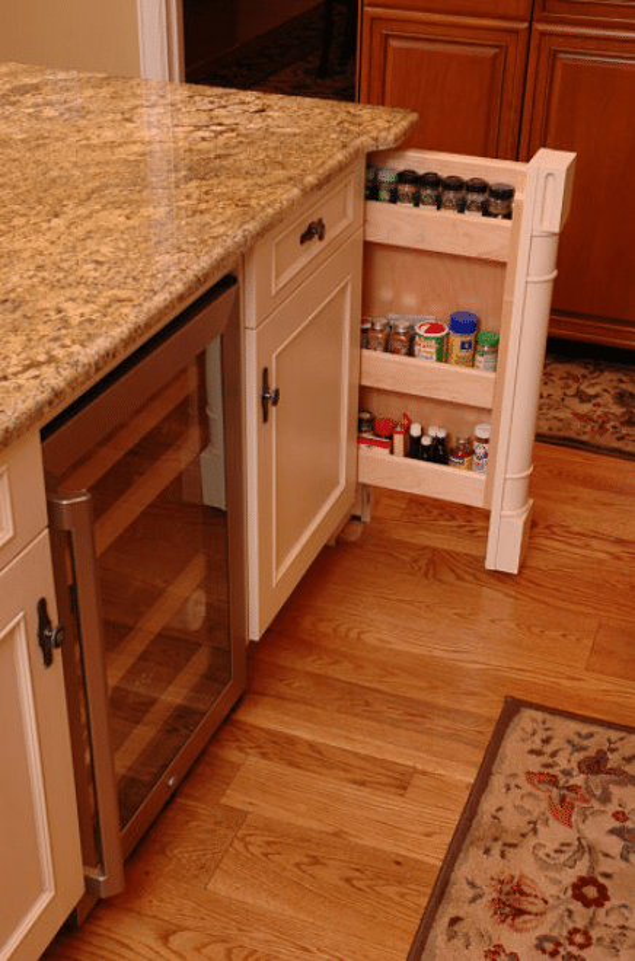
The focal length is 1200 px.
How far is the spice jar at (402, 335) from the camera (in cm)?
235.0
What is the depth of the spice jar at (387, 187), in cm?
218.9
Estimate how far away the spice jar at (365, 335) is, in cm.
238.2
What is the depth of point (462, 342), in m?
2.277
